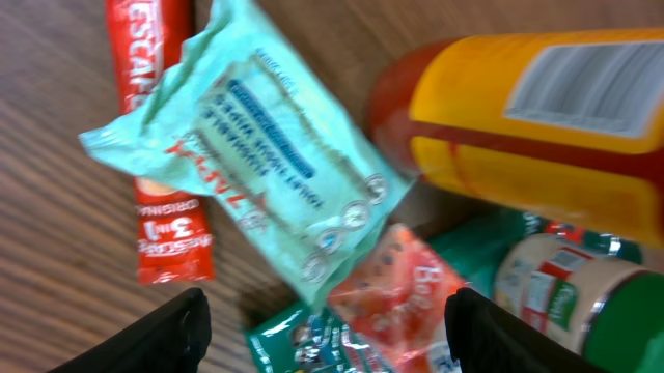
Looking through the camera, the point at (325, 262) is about 15cm away.
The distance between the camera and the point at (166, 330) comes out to 7cm.
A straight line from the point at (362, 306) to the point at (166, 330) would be 11cm long.
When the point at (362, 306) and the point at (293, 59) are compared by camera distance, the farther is the point at (362, 306).
